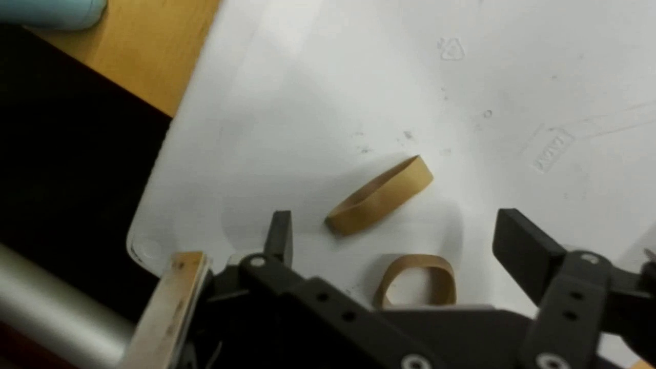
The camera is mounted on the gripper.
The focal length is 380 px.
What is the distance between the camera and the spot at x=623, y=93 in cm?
16.1 cm
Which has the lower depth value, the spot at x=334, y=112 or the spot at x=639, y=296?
the spot at x=639, y=296
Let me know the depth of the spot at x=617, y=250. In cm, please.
18.1 cm
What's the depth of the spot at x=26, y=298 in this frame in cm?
24.1 cm
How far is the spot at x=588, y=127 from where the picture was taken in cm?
16.7 cm
